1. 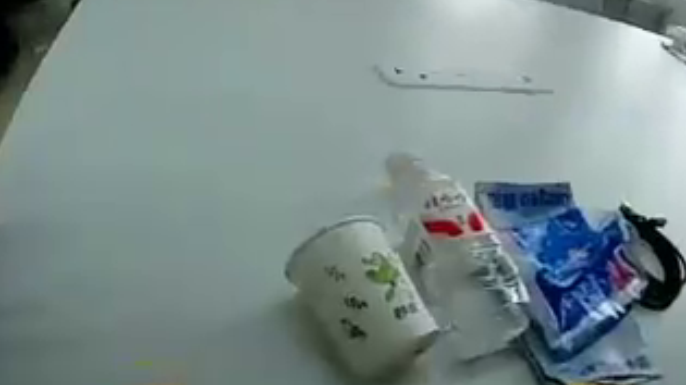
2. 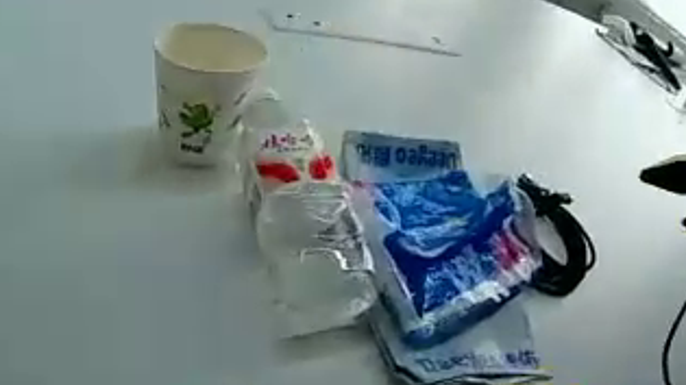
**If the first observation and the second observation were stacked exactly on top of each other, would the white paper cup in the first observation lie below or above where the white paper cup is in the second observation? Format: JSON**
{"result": "below"}

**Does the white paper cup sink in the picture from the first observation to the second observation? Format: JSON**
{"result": "no"}

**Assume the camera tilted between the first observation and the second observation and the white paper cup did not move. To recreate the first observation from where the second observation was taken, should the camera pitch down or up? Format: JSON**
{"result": "up"}

